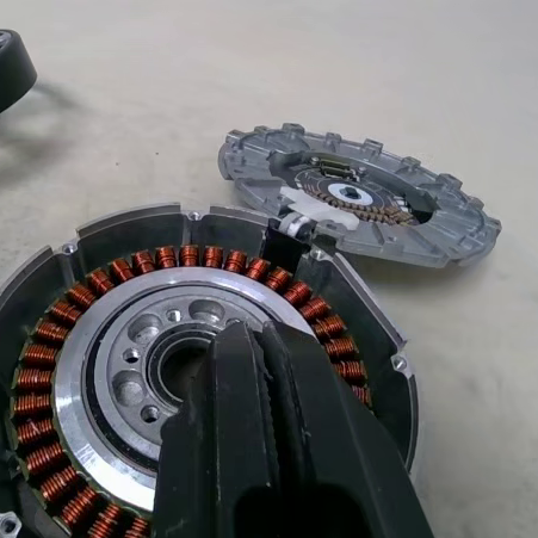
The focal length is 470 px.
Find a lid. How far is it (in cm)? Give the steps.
Pixel: (345, 196)
Endpoints: (219, 168), (500, 225)
Span in the image = √((500 − 219)² + (225 − 168)²) = 287 px
Actual span ≈ 9.1 cm
Distance from the camera = focal length × actual span / span in the image = 470 × 9.1 / 287 = 14.9 cm
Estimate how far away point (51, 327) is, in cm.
10.9
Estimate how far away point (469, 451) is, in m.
0.116
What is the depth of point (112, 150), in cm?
18.8
